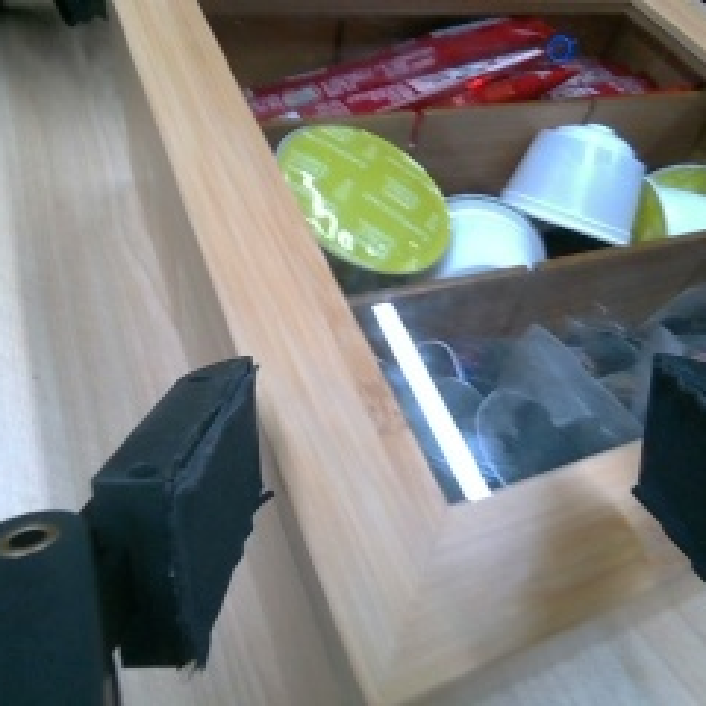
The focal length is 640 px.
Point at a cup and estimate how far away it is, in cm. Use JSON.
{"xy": [578, 180], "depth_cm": 20.2}
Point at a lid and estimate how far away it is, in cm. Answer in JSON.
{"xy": [363, 189], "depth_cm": 17.6}
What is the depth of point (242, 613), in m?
0.169
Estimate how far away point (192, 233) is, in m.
0.135
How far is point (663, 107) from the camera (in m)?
0.240
